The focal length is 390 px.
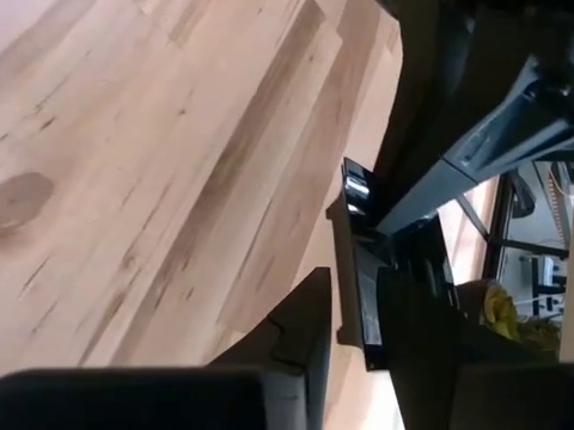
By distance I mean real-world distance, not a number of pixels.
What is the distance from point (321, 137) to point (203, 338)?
157mm

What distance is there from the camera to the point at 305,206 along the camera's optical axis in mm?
269

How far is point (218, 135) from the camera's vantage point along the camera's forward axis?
0.222 meters

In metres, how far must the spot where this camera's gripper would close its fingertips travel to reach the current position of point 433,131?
0.050

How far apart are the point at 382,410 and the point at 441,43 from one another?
0.316 metres

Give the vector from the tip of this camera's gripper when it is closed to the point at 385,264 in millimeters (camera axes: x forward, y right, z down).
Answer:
(20, 13, -2)

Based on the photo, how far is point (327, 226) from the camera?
0.932ft

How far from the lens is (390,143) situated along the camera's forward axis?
0.121m

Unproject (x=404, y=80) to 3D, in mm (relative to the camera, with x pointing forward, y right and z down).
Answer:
(116, 36, -41)

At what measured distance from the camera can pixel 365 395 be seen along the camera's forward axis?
314mm

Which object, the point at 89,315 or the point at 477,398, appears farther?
the point at 89,315

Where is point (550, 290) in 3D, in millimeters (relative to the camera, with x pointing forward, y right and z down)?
(3290, 2392, 689)

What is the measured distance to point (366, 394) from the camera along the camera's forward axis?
315 mm

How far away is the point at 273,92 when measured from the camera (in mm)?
250

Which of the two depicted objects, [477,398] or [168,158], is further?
[168,158]

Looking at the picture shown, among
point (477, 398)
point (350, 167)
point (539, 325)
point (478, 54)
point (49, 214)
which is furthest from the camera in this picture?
point (539, 325)

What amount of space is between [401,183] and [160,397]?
103 millimetres

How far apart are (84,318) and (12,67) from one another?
0.105 metres

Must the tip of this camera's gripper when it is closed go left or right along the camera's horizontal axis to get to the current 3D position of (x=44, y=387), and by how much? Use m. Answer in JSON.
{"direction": "left", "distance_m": 0.042}

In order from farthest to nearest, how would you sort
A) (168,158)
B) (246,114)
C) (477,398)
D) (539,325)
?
(539,325)
(246,114)
(168,158)
(477,398)

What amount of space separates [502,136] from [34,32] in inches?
7.13

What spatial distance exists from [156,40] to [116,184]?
2.97 inches

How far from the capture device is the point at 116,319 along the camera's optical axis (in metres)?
0.184

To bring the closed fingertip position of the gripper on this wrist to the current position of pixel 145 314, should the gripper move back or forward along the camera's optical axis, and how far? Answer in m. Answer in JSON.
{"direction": "forward", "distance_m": 0.085}

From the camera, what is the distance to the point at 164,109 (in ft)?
0.658

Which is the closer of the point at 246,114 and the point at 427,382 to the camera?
the point at 427,382

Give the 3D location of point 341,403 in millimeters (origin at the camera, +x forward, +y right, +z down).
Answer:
(293, 42, 145)
